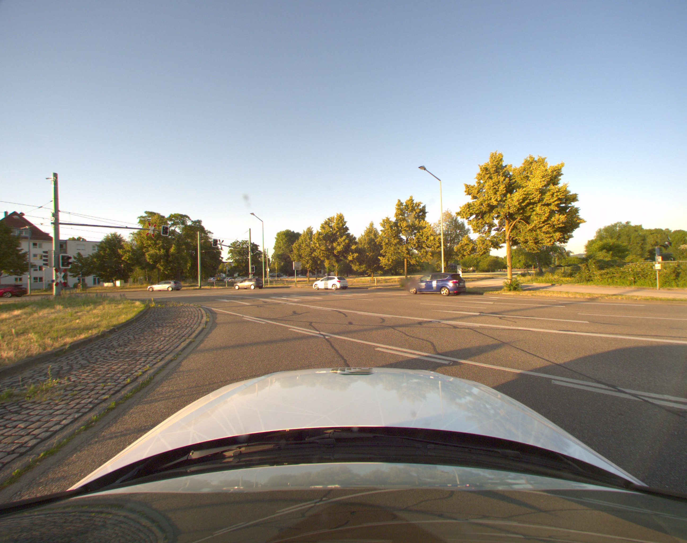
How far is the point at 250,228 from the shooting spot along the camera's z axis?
124ft

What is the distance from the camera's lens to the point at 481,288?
22.2 metres

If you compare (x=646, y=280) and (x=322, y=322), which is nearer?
(x=322, y=322)

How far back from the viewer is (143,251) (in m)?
39.3

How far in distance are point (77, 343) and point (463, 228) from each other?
33.6 metres

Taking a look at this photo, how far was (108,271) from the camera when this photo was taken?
146 ft

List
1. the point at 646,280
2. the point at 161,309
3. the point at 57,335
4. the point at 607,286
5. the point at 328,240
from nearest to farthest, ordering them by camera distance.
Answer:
the point at 57,335 < the point at 161,309 < the point at 607,286 < the point at 646,280 < the point at 328,240

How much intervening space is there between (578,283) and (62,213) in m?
39.8

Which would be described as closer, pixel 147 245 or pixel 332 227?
pixel 332 227

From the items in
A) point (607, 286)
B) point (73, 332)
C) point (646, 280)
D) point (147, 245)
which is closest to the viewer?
point (73, 332)

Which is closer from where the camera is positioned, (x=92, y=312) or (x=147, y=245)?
(x=92, y=312)

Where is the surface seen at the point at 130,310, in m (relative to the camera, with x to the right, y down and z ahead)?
(-8.68, 1.60, 10.22)

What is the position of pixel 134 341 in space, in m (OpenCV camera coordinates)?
(-4.83, 1.58, 5.79)

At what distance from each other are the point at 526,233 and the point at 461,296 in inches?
251

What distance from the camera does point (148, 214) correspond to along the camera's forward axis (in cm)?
4475

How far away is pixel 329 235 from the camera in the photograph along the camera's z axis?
32191 millimetres

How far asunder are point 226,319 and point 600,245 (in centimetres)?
8209

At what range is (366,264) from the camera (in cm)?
4151

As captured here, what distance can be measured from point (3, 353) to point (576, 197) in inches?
1043

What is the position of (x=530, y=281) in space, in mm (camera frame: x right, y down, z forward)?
(18013, 1134, 25402)

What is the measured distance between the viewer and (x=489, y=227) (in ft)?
66.1

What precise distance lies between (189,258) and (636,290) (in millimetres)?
56758

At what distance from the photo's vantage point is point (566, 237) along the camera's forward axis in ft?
62.3
